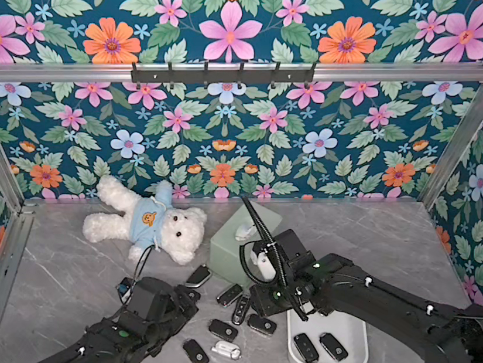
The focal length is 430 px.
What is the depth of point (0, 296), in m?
1.07
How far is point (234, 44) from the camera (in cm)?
91.6
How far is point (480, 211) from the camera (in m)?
1.04
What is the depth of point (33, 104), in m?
1.03
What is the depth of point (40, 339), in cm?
96.6
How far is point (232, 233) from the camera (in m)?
1.03
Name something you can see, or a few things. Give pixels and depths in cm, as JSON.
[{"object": "black VW key front", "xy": [198, 358], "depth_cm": 91.9}, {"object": "white teddy bear blue shirt", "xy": [154, 224], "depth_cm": 106.5}, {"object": "white key fob with tag", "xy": [233, 351], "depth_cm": 93.1}, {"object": "black silver flip key", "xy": [202, 275], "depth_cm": 105.0}, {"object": "black hook rail", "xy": [243, 76], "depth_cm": 93.2}]
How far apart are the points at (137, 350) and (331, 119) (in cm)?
75.4
